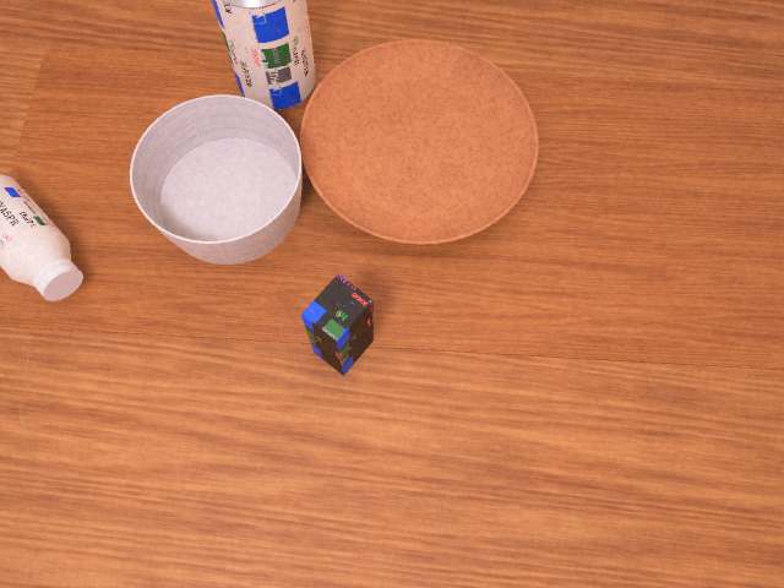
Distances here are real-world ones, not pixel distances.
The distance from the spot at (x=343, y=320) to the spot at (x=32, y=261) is 23.2 cm.
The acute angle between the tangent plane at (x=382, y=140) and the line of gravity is 90°.
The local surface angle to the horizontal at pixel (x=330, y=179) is 26°.
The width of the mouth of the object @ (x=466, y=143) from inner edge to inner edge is 18.3 cm.
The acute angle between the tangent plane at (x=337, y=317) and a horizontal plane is 0°.
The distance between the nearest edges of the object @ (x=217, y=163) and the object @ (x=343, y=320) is 7.2 cm.
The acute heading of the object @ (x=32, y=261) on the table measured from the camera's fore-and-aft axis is 48°.
